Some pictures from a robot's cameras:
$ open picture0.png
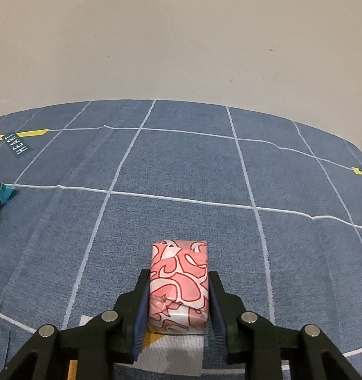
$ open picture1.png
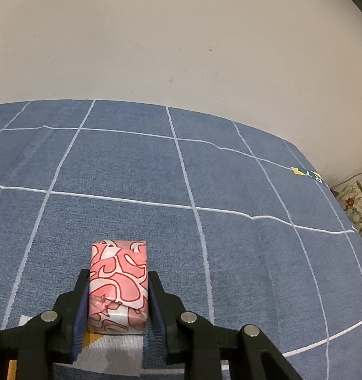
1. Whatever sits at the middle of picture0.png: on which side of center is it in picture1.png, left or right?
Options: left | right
left
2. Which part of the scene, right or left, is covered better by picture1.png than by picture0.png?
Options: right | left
right
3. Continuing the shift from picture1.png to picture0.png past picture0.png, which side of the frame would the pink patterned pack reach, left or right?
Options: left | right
right
